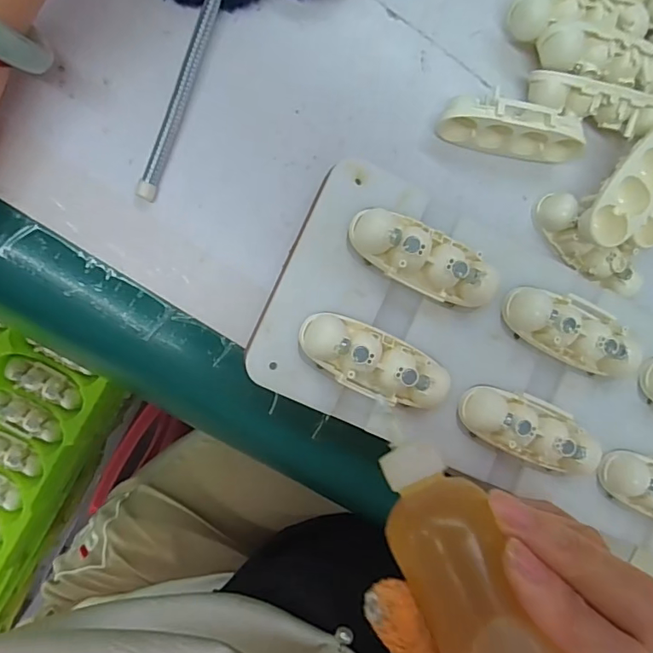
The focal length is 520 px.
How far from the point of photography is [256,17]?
215 millimetres

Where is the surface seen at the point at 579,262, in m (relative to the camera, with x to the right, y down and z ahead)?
(0.118, -0.030, 0.240)

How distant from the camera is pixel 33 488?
1.312 feet

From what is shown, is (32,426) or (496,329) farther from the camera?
(32,426)

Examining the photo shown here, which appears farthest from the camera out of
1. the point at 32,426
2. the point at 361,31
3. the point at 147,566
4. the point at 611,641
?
the point at 32,426

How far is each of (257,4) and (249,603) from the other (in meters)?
0.295

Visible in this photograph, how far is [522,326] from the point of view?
0.697ft

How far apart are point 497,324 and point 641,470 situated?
3.48 inches

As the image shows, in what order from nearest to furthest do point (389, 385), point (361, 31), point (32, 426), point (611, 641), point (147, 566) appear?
point (611, 641)
point (389, 385)
point (361, 31)
point (147, 566)
point (32, 426)

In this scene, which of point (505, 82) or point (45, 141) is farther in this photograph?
point (505, 82)

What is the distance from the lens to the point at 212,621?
27.1 centimetres

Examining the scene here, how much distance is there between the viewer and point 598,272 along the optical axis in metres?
0.236

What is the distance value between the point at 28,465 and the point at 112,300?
27.5cm

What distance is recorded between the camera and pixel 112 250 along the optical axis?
20.9 centimetres

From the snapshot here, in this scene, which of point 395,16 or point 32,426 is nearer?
point 395,16

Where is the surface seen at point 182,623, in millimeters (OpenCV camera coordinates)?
(-73, 152, 264)

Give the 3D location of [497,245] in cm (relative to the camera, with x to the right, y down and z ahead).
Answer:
(7.7, -3.7, 23.2)

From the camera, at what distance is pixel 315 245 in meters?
0.206

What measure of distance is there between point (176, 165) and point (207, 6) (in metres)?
0.062

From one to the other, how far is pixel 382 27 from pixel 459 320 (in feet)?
0.429

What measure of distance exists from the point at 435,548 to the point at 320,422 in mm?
81

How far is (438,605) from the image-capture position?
15.3 centimetres

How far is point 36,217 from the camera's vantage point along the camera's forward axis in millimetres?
203
